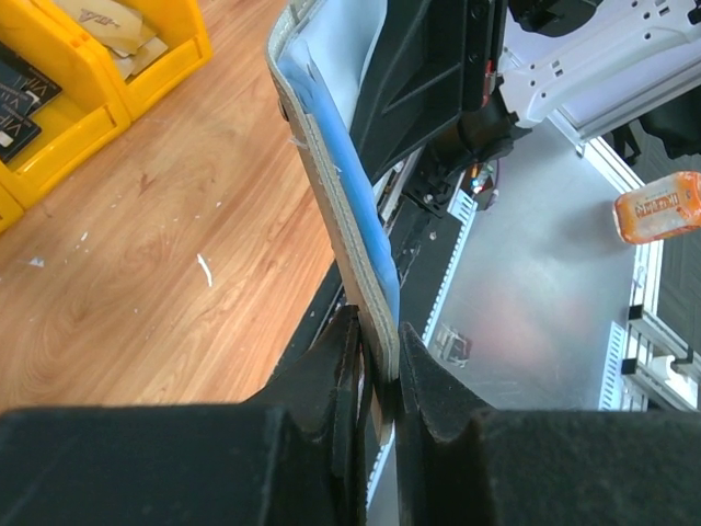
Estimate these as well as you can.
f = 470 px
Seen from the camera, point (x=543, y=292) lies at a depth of 0.718 m.
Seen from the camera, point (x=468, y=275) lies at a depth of 0.648 m.
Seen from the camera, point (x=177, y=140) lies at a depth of 0.496 m.
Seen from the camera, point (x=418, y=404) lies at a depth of 0.080 m.
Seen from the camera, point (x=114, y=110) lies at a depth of 0.428 m.
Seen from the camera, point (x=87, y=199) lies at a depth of 0.441 m.
